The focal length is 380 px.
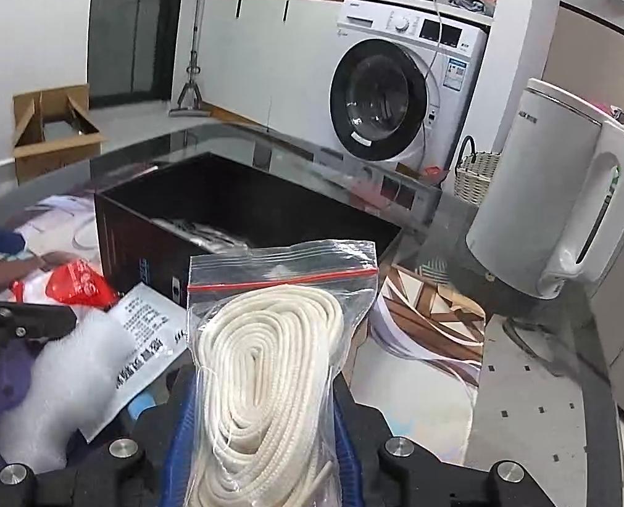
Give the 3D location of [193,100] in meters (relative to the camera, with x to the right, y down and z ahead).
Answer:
(-0.748, -1.028, 2.267)

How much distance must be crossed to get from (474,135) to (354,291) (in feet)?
4.265

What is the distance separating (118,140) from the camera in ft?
5.721

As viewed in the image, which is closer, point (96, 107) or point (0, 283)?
point (0, 283)

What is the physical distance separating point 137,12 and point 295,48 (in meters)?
1.053

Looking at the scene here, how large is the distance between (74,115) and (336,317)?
1.400 meters

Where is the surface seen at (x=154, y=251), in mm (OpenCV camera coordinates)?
(-91, -2, 208)

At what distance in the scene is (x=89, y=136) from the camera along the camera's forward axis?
1089mm

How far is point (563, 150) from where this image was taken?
12.31 inches

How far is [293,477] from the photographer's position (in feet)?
0.287

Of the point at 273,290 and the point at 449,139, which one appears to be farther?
the point at 449,139

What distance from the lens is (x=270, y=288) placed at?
139 mm

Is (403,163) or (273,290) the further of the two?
(403,163)

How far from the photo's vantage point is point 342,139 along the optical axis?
4.899ft

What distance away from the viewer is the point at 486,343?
315 millimetres

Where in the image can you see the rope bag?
[273,382]

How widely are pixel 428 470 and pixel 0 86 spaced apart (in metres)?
1.672

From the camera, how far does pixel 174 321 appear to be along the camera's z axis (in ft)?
0.618
